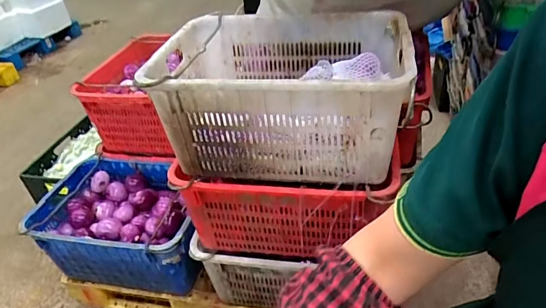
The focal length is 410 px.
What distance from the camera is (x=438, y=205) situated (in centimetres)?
29.9

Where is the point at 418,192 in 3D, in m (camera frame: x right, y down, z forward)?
(0.117, 0.031, 0.327)

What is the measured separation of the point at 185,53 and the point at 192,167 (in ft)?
1.084

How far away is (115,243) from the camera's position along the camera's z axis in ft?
4.094

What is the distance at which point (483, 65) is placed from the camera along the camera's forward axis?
1.467 metres

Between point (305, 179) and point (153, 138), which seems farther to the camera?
point (153, 138)

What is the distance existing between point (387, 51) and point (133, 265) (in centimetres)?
101.8

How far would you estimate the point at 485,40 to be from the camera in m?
1.432

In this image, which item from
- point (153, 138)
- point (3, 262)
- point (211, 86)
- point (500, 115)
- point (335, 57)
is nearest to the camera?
point (500, 115)

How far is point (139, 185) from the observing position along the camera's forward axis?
1.578 m

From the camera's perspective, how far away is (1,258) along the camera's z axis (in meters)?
1.844

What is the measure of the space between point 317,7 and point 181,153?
65.1 centimetres

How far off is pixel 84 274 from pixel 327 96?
45.44 inches

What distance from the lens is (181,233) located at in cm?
123.4

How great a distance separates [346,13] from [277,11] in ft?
0.607

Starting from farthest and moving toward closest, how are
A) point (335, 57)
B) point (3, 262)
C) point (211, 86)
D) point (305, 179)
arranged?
point (3, 262)
point (335, 57)
point (305, 179)
point (211, 86)

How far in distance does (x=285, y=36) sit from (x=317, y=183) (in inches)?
16.23

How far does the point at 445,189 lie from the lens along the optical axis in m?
0.290

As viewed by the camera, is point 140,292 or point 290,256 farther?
point 140,292

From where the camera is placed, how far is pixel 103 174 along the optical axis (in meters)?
1.571

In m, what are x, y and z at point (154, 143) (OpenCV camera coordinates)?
(-0.461, -0.039, 1.583)

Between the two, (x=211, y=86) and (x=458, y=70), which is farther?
(x=458, y=70)

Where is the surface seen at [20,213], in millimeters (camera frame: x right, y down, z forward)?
(-1226, 289, 1993)
